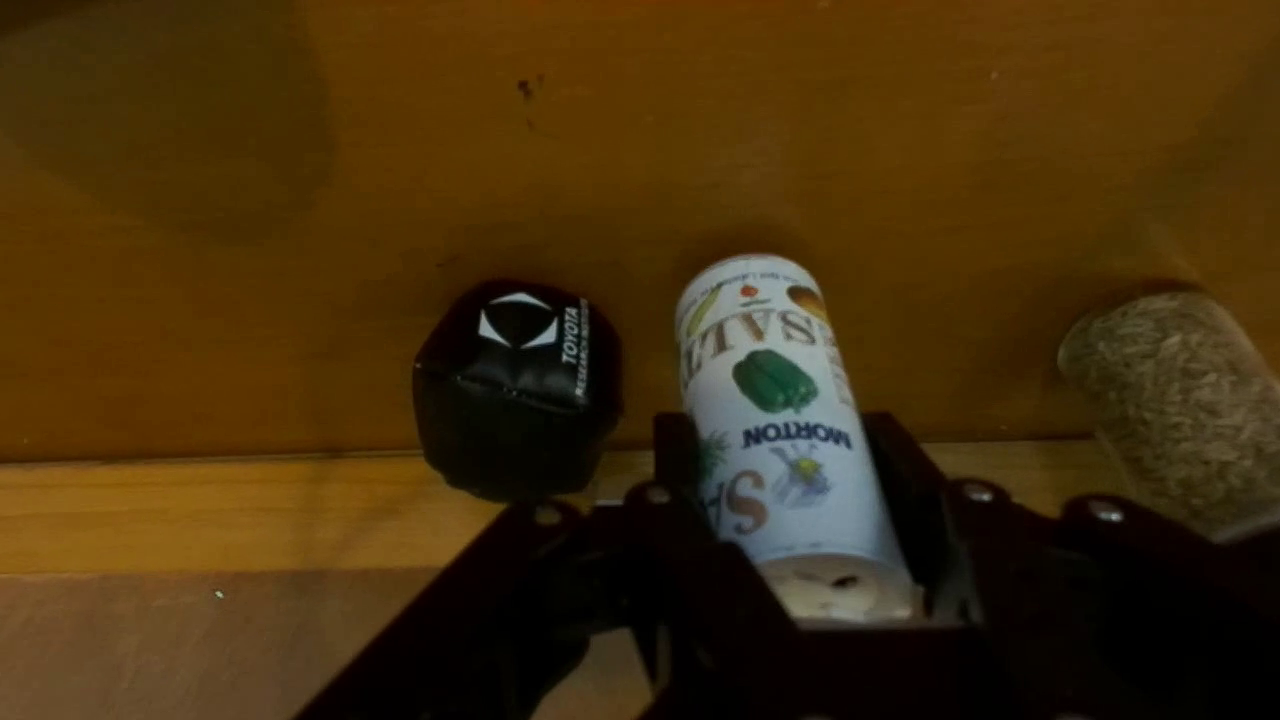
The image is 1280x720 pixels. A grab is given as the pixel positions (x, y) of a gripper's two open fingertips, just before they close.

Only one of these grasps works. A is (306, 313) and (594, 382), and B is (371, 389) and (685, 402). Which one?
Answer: B

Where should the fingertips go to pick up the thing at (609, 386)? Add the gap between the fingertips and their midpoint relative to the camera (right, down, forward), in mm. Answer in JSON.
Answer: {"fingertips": [[402, 400], [649, 331]], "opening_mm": 76, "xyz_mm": [-34, 1, 202]}

